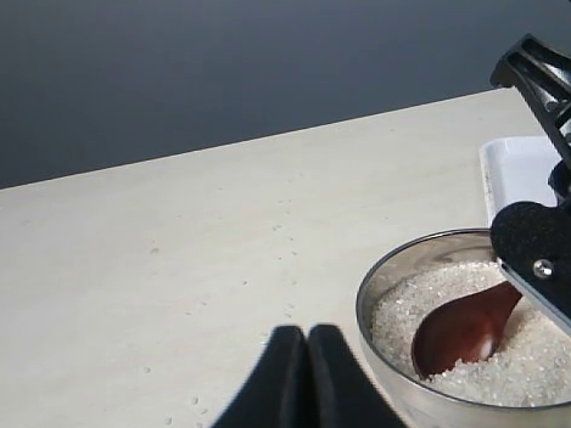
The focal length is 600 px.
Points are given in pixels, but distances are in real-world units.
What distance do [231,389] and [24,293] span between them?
0.23 meters

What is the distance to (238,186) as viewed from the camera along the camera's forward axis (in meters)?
0.61

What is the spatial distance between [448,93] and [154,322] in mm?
739

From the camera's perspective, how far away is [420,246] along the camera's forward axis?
0.39 metres

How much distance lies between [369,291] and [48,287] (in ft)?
0.94

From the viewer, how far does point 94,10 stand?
862 millimetres

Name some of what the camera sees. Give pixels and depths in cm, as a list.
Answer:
- bowl (465, 427): 28.0 cm
- table (83, 313): 47.1 cm
- rice (550, 354): 33.6 cm

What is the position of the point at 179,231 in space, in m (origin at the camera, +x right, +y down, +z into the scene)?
(-0.098, 0.016, 0.557)

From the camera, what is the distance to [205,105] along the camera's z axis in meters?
0.95

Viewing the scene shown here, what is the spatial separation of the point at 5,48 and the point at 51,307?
54.1cm

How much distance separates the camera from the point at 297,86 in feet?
3.15

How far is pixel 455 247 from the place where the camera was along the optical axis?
0.40 meters

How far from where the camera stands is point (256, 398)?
0.09 m

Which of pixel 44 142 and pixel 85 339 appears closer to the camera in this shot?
pixel 85 339

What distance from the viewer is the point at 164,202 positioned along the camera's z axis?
1.999 ft

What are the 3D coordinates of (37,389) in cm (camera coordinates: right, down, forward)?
(-16.5, 11.7, 40.6)

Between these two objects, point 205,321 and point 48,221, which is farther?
point 48,221

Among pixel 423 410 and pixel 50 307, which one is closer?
pixel 423 410
